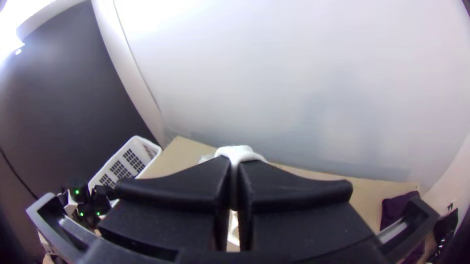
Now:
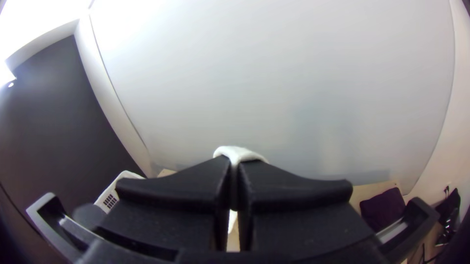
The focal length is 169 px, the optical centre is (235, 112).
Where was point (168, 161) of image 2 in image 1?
[182, 127]
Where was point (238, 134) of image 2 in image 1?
[265, 105]
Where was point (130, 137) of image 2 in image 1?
[144, 101]
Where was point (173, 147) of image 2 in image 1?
[190, 114]
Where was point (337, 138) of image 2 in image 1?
[370, 125]
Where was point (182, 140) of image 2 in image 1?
[201, 106]
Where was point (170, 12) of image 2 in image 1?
out of view
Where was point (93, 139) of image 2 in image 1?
[106, 102]
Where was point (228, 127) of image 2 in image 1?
[255, 96]
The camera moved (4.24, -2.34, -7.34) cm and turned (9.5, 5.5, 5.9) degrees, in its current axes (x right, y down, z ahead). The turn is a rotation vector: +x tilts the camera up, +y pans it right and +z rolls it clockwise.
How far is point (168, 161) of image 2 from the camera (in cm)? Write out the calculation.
Match in image 1: (182, 127)
Lens distortion: too large to triangulate
Estimated depth ≈ 113.5 cm
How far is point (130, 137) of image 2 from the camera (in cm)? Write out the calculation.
Match in image 1: (144, 101)
Lens distortion: too large to triangulate
Estimated depth ≈ 125.5 cm
